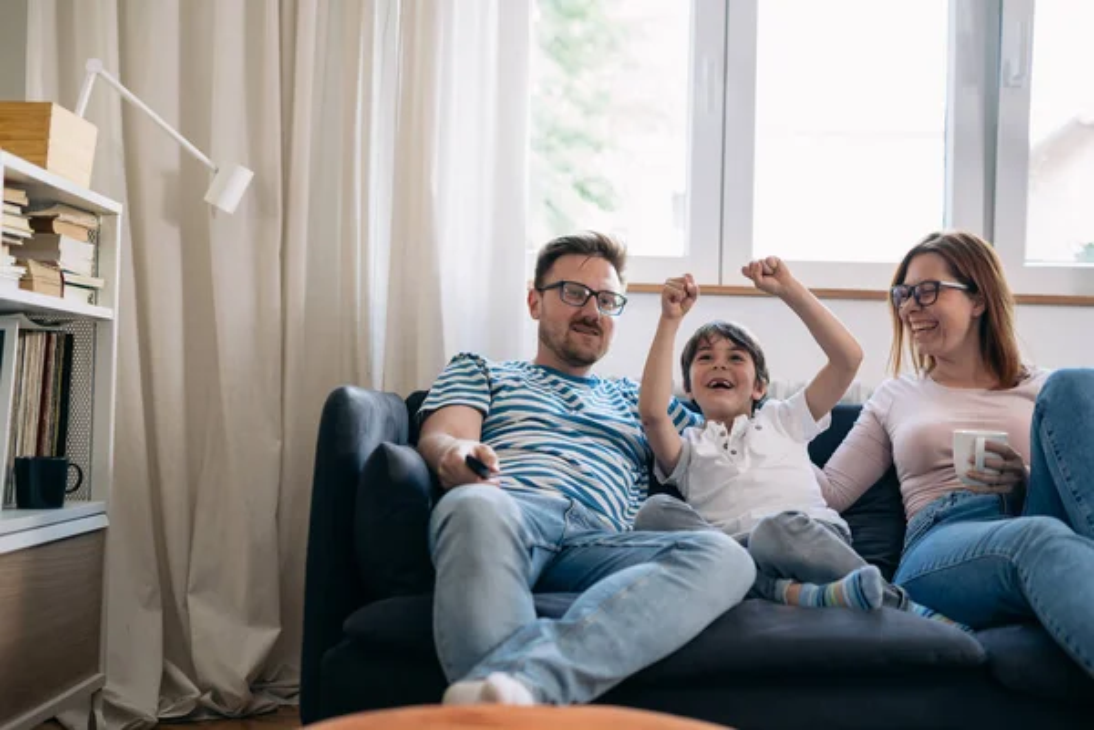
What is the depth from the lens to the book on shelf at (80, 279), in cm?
213.0
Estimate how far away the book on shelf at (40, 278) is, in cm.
200.9
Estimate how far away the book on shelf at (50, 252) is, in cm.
206.6
